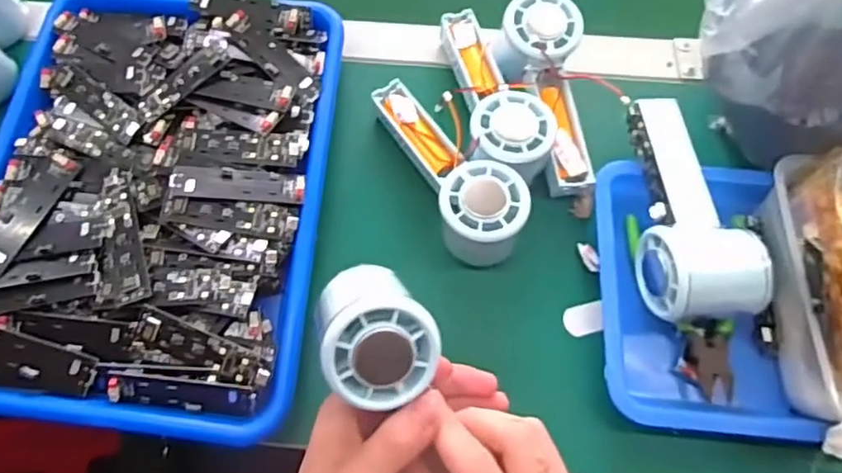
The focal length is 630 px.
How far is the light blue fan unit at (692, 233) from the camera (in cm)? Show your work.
Opposite edges: (674, 98), (676, 323)
Real size ≈ 15.2 cm
Apparent size = √((676 - 674)² + (323 - 98)²) = 225 px
Distance from the camera = focal length · real size / apparent size = 630 · 15.2 / 225 = 42.6 cm
